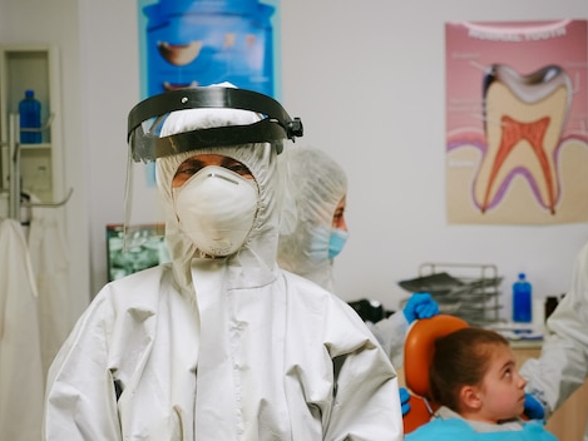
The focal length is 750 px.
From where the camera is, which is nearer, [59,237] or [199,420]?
[199,420]

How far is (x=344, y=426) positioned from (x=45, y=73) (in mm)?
2547

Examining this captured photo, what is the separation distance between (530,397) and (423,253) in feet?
4.79

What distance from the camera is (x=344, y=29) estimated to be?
12.0 ft

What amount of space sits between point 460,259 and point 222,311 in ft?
8.06

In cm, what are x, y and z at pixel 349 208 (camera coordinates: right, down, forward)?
(27, -6, 368)

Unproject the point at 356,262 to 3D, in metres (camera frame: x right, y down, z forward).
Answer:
(0.31, 0.21, 3.68)

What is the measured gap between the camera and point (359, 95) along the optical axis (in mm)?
3670

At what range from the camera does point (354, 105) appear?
12.0 feet

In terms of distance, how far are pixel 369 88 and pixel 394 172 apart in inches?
17.0

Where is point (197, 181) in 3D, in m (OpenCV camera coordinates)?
(-0.19, -0.08, 1.44)

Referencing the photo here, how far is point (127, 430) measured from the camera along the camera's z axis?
132cm

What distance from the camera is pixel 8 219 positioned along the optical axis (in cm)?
297

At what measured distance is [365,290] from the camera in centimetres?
367

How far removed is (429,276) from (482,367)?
1378 millimetres

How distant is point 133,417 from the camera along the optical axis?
1330 mm

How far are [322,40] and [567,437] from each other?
2.18 metres

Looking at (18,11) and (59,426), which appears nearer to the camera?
(59,426)

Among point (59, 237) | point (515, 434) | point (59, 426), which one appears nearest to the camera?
point (59, 426)

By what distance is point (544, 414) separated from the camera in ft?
7.59

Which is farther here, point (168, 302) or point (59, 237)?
point (59, 237)

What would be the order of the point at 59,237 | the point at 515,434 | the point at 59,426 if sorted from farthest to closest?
the point at 59,237 > the point at 515,434 > the point at 59,426

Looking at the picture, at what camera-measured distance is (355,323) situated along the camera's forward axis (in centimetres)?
148
